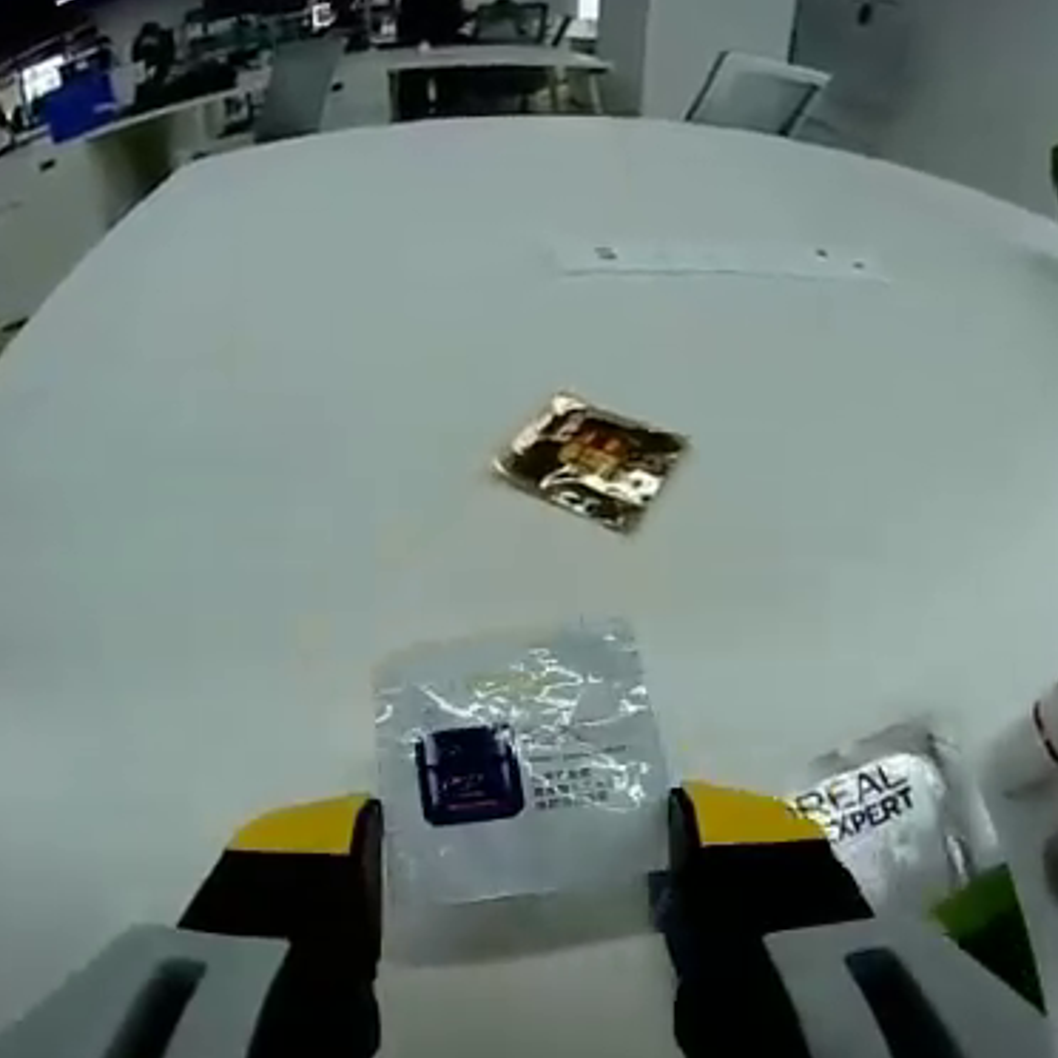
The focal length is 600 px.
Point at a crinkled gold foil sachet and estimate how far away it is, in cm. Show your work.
Pixel: (587, 459)
Edge pixels: (522, 430), (661, 488)
Apparent span = √((661 − 522)² + (488 − 430)²) = 151 px
Real span ≈ 6.6 cm
Depth = focal length × real span ÷ apparent span = 600 × 6.6 ÷ 151 = 26.2 cm
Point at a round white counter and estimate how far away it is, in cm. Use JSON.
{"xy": [254, 439], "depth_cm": 26.1}
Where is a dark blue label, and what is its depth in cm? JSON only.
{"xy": [470, 777], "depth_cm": 11.6}
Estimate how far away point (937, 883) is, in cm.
12.7
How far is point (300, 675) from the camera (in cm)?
18.3
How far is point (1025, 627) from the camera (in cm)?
19.2
